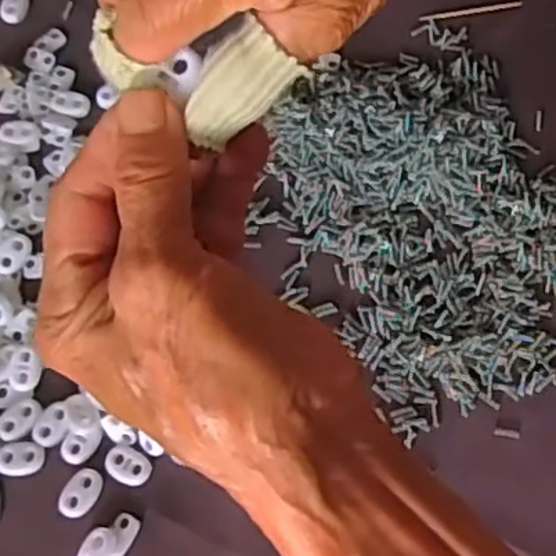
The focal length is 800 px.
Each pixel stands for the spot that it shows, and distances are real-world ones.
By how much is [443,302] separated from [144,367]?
0.231m

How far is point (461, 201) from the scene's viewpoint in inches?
16.53

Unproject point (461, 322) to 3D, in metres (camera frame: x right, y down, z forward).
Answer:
(0.092, 0.022, 0.398)

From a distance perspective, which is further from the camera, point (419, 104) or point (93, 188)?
point (419, 104)

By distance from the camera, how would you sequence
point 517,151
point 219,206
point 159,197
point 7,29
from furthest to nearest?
point 7,29 > point 517,151 > point 219,206 > point 159,197

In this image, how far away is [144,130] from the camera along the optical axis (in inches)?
8.64

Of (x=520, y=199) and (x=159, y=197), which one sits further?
(x=520, y=199)

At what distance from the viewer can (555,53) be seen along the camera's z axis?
17.93 inches

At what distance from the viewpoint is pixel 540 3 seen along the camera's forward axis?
1.525 feet

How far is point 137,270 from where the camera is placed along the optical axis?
0.203m

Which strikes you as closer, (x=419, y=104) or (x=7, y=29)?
(x=419, y=104)

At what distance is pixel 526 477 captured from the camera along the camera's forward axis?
37.3cm

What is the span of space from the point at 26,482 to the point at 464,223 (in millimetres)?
250

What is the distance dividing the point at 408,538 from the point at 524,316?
204mm

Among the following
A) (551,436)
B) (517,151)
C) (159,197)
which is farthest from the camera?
(517,151)

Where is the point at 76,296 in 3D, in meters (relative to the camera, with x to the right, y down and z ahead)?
(-0.054, 0.005, 0.222)

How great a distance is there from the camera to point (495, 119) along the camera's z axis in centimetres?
43.6

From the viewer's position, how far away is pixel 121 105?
0.736 feet

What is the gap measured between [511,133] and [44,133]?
0.262 metres

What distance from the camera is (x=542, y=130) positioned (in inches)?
17.17

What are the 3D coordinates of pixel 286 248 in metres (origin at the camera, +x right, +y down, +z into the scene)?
(0.005, -0.016, 0.424)

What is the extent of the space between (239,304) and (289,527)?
58 millimetres

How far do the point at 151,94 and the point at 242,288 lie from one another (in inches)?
2.32
